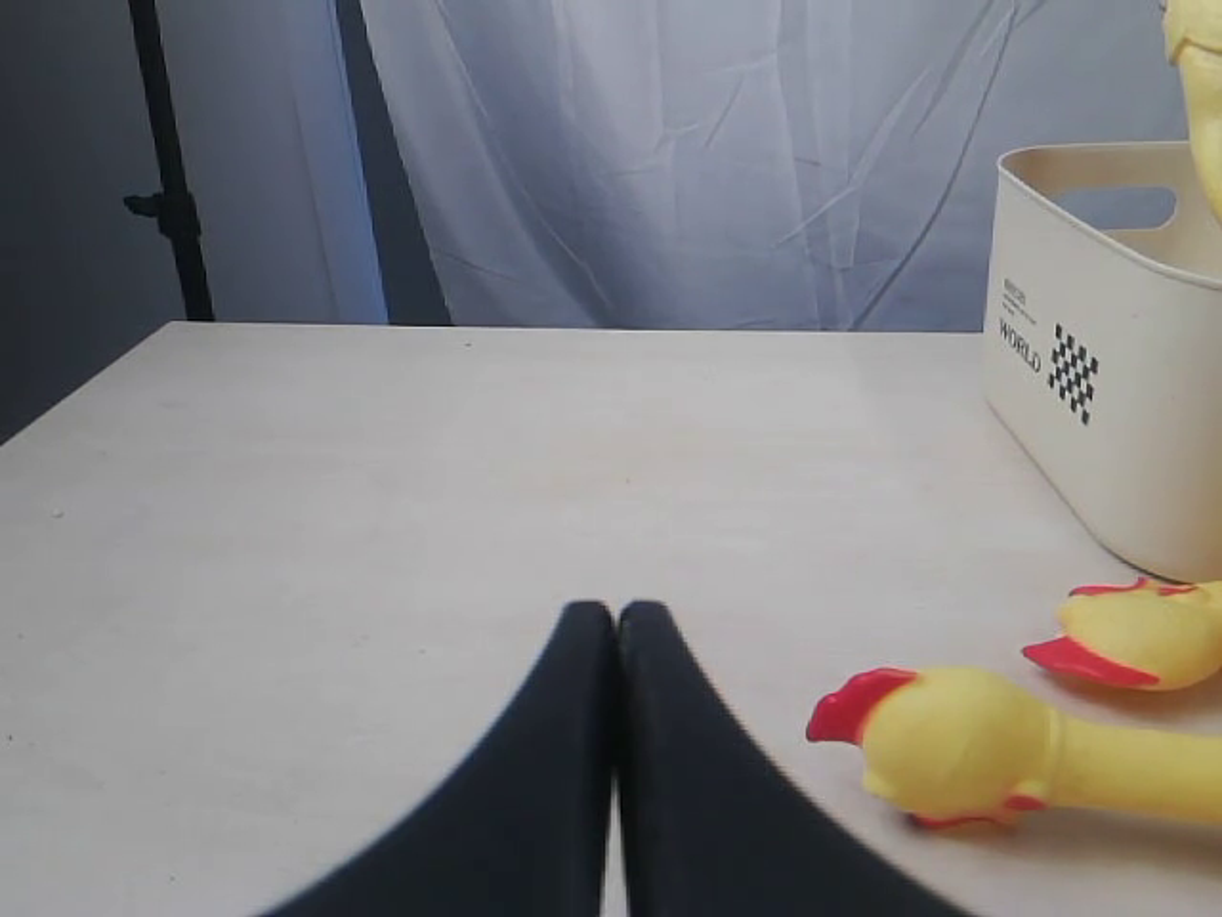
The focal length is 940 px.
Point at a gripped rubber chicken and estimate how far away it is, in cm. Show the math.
Location: (961, 746)
Edges: (1012, 683), (1015, 822)
Size in pixels = sqrt((1015 - 1012)^2 + (822 - 683)^2) = 139 px
Actual size: about 4.5 cm
Depth = focal length * actual size / size in pixels = 940 * 4.5 / 139 = 30.4 cm
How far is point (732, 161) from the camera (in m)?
0.80
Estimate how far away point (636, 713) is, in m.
0.09
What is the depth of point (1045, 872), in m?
0.31
